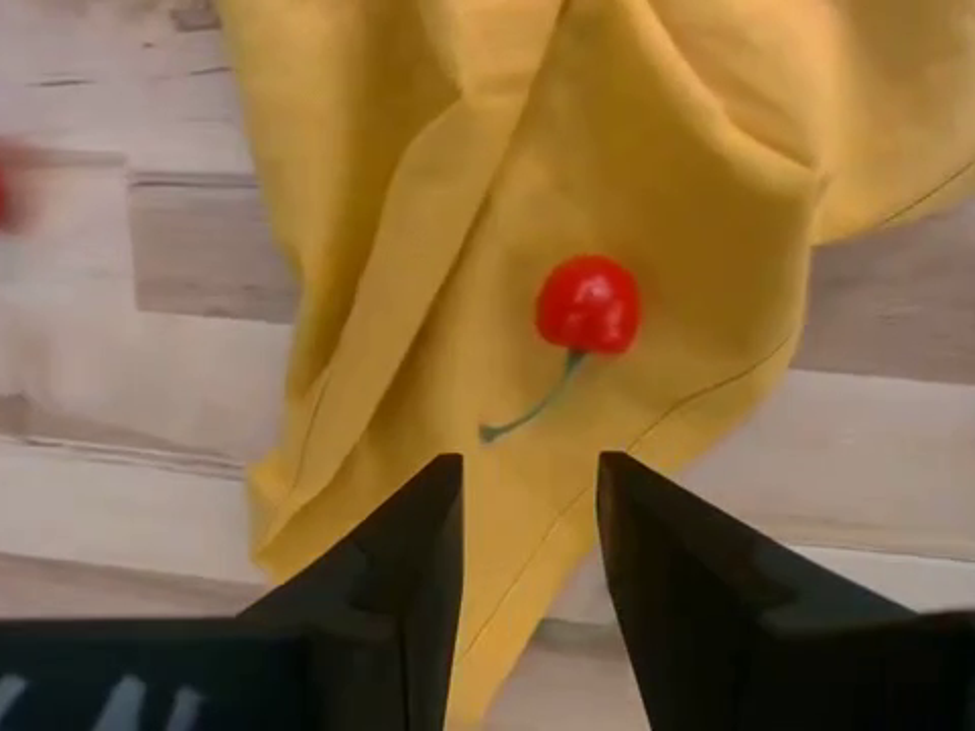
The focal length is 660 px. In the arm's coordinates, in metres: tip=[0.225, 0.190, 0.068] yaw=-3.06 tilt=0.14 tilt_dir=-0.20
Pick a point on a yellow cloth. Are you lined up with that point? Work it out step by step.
Yellow cloth: at (496, 135)
Going straight down, the gripper lands at: (551, 359)
Error right in the image ~ -0.014 m
Error up in the image ~ 0.055 m
Image right, in the arm's axes = (cos(yaw), sin(yaw)) = (cos(-3.06), sin(-3.06)) = (-0.997, -0.082)
Image up, in the arm's axes = (-sin(yaw), cos(yaw)) = (0.082, -0.997)
Move = error right * image right + error up * image up = -0.014 * (-0.997, -0.082) + 0.055 * (0.082, -0.997) = (0.018, -0.054) m
Target = tip + move = (0.225, 0.190) + (0.018, -0.054) = (0.243, 0.136) m
Length of the move = sqrt(0.018**2 + (-0.054)**2) = 0.057 m
Lined up (within 0.02 m)? 0.057 >= 0.02, so no
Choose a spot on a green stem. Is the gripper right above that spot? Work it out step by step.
Green stem: at (492, 433)
Going straight down, the gripper lands at: (551, 359)
Error right in the image ~ -0.015 m
Error up in the image ~ -0.019 m
Image right, in the arm's axes = (cos(yaw), sin(yaw)) = (cos(-3.06), sin(-3.06)) = (-0.997, -0.082)
Image up, in the arm's axes = (-sin(yaw), cos(yaw)) = (0.082, -0.997)
Move = error right * image right + error up * image up = -0.015 * (-0.997, -0.082) + (-0.019) * (0.082, -0.997) = (0.013, 0.020) m
Target = tip + move = (0.225, 0.190) + (0.013, 0.020) = (0.238, 0.210) m
Length of the move = sqrt(0.013**2 + 0.020**2) = 0.024 m
Lined up (within 0.02 m)? 0.024 >= 0.02, so no
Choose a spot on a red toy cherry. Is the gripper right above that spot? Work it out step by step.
Red toy cherry: at (588, 305)
Going straight down, the gripper lands at: (551, 359)
Error right in the image ~ 0.008 m
Error up in the image ~ 0.016 m
Image right, in the arm's axes = (cos(yaw), sin(yaw)) = (cos(-3.06), sin(-3.06)) = (-0.997, -0.082)
Image up, in the arm's axes = (-sin(yaw), cos(yaw)) = (0.082, -0.997)
Move = error right * image right + error up * image up = 0.008 * (-0.997, -0.082) + 0.016 * (0.082, -0.997) = (-0.007, -0.017) m
Target = tip + move = (0.225, 0.190) + (-0.007, -0.017) = (0.218, 0.173) m
Length of the move = sqrt((-0.007)**2 + (-0.017)**2) = 0.018 m
Lined up (within 0.02 m)? 0.018 < 0.02, so yes
